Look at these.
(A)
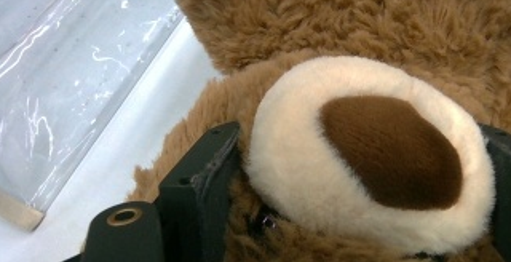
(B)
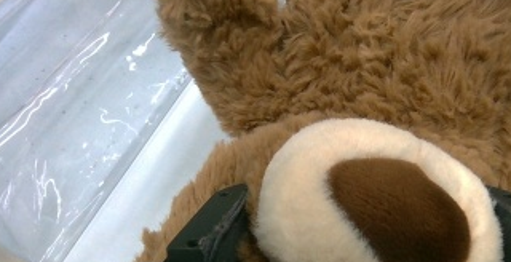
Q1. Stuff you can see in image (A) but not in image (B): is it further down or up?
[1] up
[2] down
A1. 2

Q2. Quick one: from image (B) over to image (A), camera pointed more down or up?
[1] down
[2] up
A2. 1

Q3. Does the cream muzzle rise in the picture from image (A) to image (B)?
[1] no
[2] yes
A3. 1

